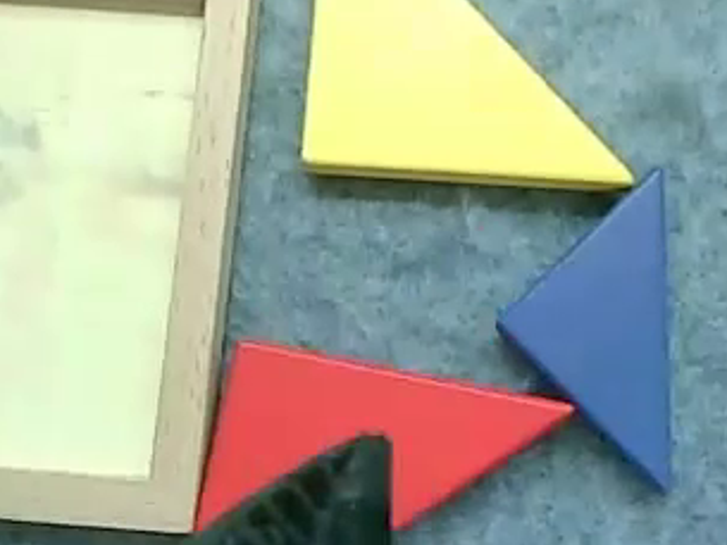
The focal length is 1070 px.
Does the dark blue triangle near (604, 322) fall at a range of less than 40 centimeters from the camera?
yes
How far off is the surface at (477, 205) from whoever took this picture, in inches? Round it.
approximately 9 inches
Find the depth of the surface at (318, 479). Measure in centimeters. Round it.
approximately 11 centimeters
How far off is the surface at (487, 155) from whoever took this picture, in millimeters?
approximately 222 millimeters
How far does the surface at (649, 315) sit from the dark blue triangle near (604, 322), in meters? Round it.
approximately 0.01 meters
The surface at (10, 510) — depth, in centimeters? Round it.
approximately 22 centimeters
